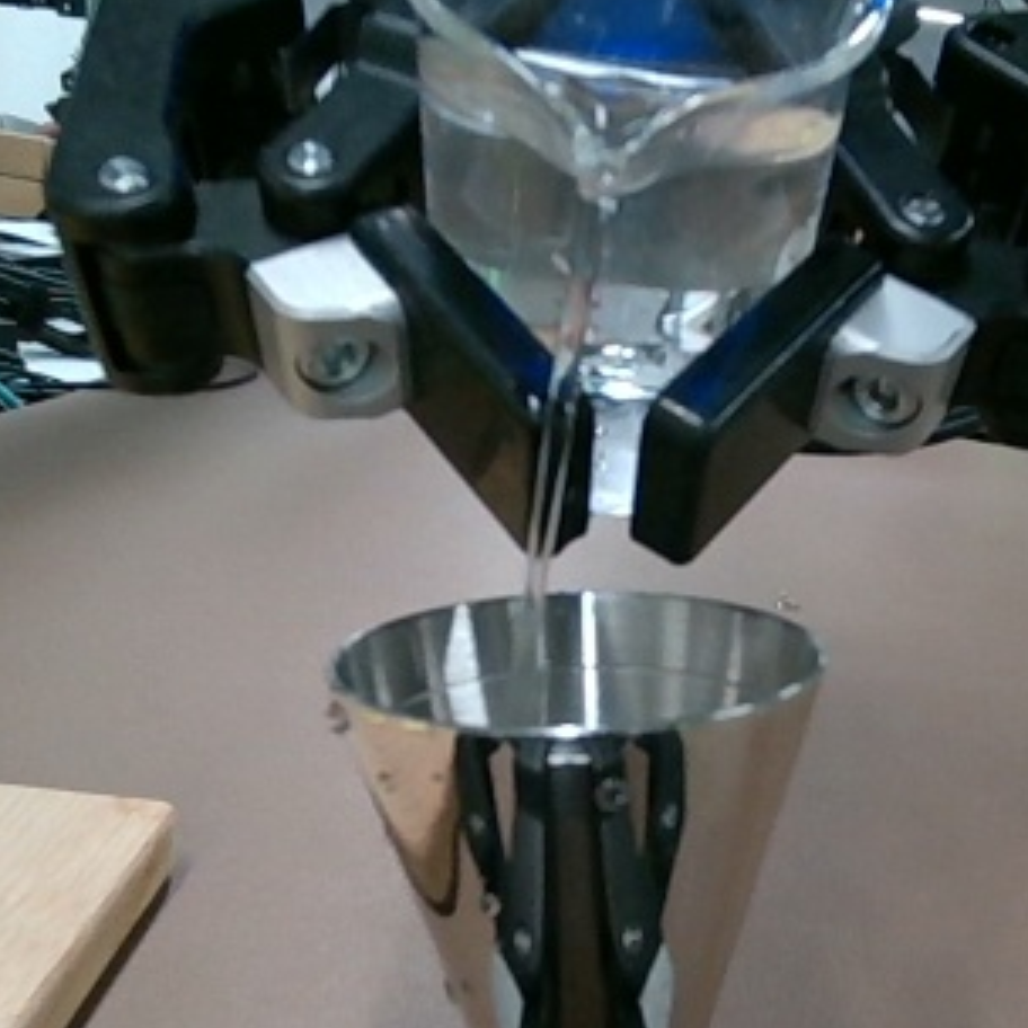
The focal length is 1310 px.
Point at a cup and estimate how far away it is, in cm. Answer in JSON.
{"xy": [650, 15], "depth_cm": 16.2}
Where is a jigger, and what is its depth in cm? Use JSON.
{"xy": [576, 755], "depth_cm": 10.7}
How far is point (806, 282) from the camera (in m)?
0.165
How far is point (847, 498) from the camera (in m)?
0.922
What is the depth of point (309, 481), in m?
0.734
